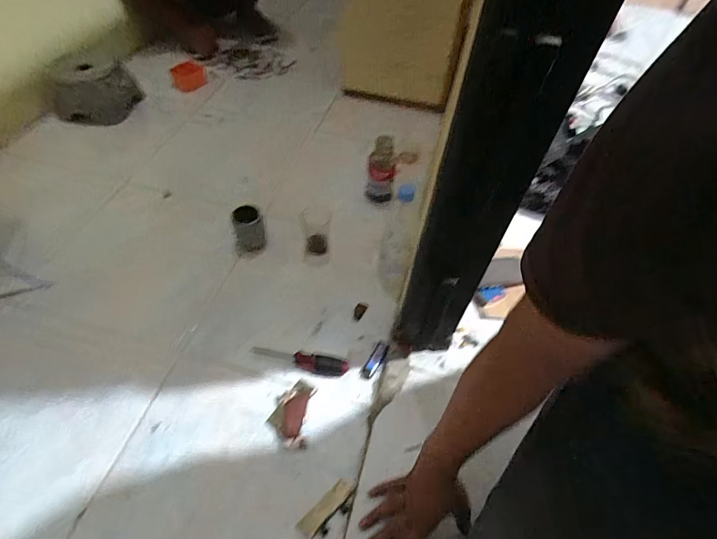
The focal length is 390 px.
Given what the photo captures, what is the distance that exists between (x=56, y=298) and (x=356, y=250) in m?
0.650

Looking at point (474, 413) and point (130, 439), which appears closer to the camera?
point (474, 413)

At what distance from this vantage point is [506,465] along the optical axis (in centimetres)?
47.5

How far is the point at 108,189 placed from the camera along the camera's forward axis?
3.365 feet

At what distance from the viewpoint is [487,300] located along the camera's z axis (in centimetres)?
84.8

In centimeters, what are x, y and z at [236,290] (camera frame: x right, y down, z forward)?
(-25.9, 4.5, 83.7)

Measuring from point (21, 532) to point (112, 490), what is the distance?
126 mm

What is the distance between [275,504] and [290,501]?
0.023m

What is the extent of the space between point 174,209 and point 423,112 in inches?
36.32

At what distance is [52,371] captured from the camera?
30.65 inches

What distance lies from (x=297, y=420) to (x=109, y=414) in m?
0.326

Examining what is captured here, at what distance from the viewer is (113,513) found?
60.6 cm

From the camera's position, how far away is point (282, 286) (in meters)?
0.853

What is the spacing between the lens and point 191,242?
0.944m

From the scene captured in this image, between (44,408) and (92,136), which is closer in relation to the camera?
(44,408)

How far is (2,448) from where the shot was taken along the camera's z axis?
0.638 metres

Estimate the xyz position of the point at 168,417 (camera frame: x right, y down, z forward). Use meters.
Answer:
(-0.333, 0.260, 0.688)

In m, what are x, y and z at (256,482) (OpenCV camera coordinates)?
(-0.166, 0.348, 0.642)

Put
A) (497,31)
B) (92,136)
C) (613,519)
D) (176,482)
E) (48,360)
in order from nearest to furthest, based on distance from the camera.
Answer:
1. (497,31)
2. (613,519)
3. (176,482)
4. (48,360)
5. (92,136)

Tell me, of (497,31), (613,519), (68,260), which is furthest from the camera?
(68,260)

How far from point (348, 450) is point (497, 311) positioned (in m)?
0.417

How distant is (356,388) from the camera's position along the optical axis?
2.434 ft

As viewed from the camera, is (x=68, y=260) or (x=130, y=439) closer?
(x=130, y=439)
